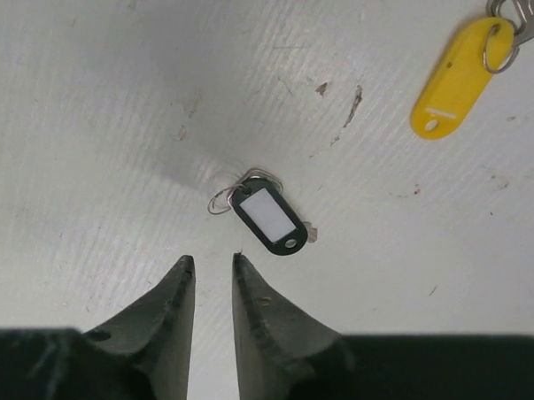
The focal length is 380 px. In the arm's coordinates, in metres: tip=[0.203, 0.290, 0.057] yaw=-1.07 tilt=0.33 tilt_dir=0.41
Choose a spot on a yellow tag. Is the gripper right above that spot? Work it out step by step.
Yellow tag: at (461, 77)
Going straight down, the gripper lands at: (210, 207)
Offset right in the picture ≈ 0.101 m
Offset up in the picture ≈ 0.061 m
Picture right, in the arm's axes = (cos(yaw), sin(yaw)) = (cos(-1.07), sin(-1.07)) = (0.480, -0.877)
Picture up, in the arm's axes = (-sin(yaw), cos(yaw)) = (0.877, 0.480)
Move = offset right × picture right + offset up × picture up = 0.101 × (0.480, -0.877) + 0.061 × (0.877, 0.480) = (0.102, -0.059) m
Target = tip + move = (0.203, 0.290) + (0.102, -0.059) = (0.305, 0.231) m
Distance to move = √(0.102² + (-0.059)²) = 0.118 m
Lined up (within 0.02 m)? 0.118 ≥ 0.02, so no
